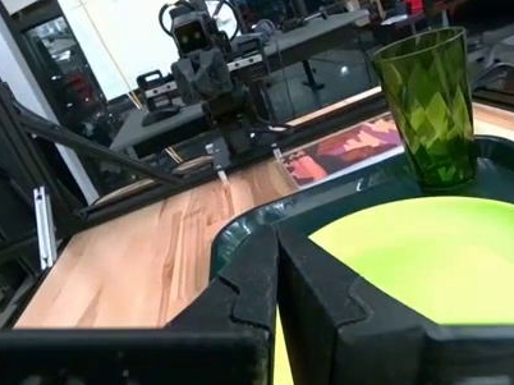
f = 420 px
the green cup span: 16.7 cm
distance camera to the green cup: 38.7 cm
